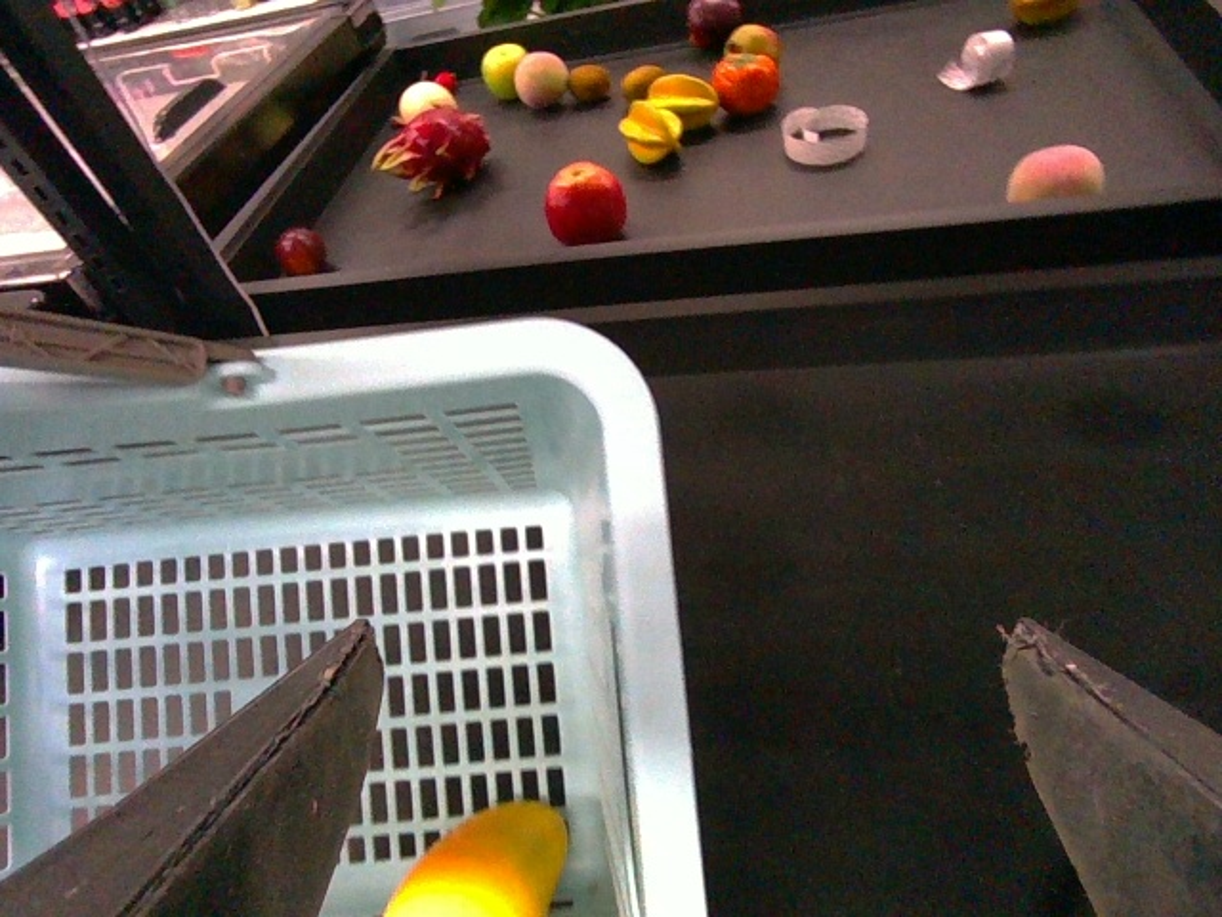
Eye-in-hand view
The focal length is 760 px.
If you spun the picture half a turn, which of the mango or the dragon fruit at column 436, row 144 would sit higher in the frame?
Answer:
the mango
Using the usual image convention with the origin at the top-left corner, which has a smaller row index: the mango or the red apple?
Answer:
the red apple
